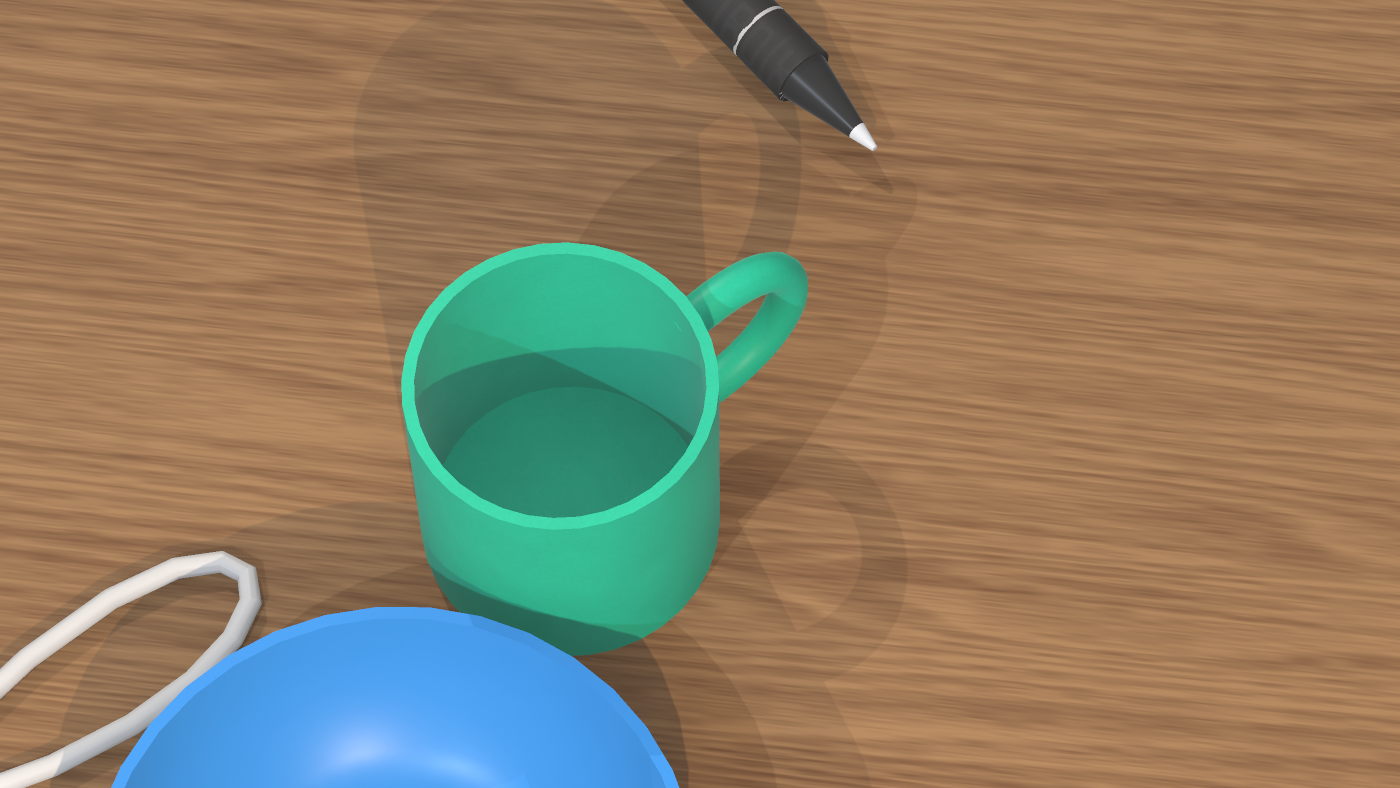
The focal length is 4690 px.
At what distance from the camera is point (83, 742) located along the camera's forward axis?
114.4 centimetres

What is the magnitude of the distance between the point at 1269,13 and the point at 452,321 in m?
0.251

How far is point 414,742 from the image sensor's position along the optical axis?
1.139 metres

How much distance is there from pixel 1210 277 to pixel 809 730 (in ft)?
0.531

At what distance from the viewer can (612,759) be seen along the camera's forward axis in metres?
1.120

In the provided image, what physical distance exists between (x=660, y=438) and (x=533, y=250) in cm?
8.1

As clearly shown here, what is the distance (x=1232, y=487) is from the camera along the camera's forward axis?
1178mm

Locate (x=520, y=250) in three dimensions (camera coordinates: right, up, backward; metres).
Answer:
(-0.043, 0.034, -1.120)

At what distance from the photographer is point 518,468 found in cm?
117.7

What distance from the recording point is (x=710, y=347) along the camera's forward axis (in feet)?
3.637

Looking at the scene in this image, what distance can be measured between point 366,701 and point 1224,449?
0.226m

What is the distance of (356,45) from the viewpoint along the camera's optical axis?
1.234 metres

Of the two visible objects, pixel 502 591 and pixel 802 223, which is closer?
pixel 502 591

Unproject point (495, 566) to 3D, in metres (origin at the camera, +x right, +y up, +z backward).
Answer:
(-0.049, -0.041, -1.118)

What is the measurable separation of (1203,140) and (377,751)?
0.890 ft

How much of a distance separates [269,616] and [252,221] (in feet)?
0.363

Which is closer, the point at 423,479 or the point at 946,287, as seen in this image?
the point at 423,479

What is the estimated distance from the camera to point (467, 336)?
3.735 ft

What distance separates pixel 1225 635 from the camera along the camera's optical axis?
1160 millimetres

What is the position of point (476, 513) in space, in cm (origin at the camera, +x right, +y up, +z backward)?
(-5.2, -2.8, -109.3)
